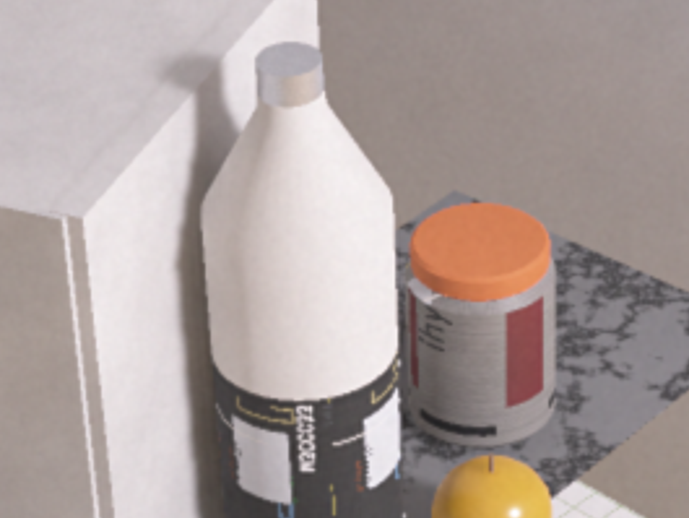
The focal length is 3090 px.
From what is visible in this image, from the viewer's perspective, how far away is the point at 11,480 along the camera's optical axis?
1.419 metres

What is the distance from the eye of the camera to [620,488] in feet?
6.852

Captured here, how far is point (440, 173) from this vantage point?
208.1 cm

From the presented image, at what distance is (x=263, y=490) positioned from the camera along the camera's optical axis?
1.462 meters

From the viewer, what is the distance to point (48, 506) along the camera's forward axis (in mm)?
1419

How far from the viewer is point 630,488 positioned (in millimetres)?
2080

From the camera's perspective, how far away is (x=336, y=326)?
1.405m

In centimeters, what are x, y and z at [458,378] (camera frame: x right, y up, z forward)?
(5.9, -6.2, 160.9)

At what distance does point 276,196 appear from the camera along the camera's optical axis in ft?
4.520

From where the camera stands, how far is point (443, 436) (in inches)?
64.39
